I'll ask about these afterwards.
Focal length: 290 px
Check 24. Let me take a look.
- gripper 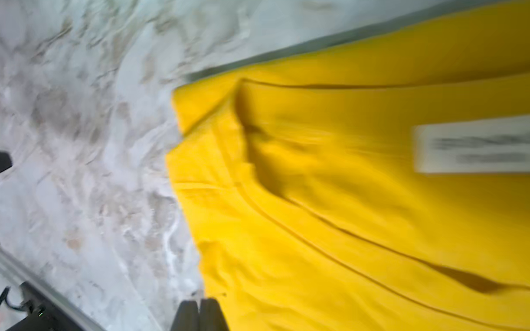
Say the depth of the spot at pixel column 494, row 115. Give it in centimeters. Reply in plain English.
Roughly 11.7 centimetres from the viewpoint.
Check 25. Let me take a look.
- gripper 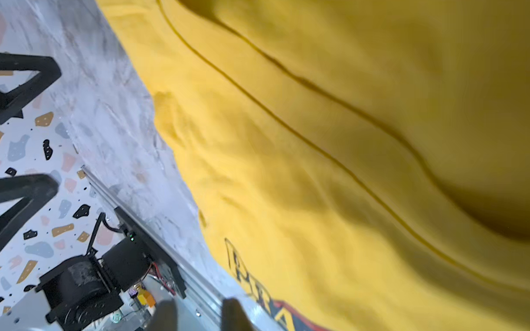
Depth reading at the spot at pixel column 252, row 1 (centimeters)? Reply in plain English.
7.9 centimetres or so.
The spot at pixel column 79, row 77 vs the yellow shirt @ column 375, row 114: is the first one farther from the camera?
Yep.
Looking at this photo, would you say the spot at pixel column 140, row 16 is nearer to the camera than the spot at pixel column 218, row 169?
Yep.
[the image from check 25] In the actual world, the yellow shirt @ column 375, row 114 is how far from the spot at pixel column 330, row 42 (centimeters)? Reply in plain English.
About 2.0 centimetres, straight-line.
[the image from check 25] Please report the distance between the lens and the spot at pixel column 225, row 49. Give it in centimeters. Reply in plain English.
Around 8.8 centimetres.
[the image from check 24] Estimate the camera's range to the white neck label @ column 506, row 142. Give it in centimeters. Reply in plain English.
Depth: 11.7 centimetres.
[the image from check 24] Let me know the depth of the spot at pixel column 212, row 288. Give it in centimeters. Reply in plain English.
Close to 20.6 centimetres.
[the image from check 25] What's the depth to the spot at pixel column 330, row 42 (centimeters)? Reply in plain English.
I'd estimate 7.4 centimetres.
